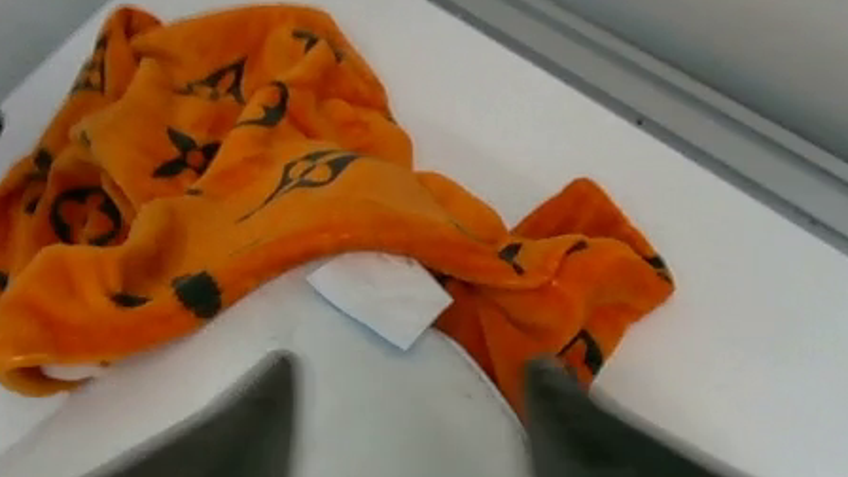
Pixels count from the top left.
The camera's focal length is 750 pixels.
<question>Should the end effector go left or right so it's aligned with the metal rail @ (714, 133)? Format: JSON</question>
<answer>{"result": "right"}</answer>
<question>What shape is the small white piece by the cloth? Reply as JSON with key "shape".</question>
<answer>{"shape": "roughly rectangular"}</answer>
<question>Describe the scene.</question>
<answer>A crumpled orange cloth with dark floral and symbol patterns lies on a white surface, partly draped along the edge of a rounded white object. A small white piece, like paper or a label, pokes out from under the cloth. Two blurry dark gripper fingers show at the bottom, and a grey rail-like strip runs along the upper right.</answer>
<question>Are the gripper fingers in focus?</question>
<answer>No, the dark fingers at the bottom are very blurry.</answer>
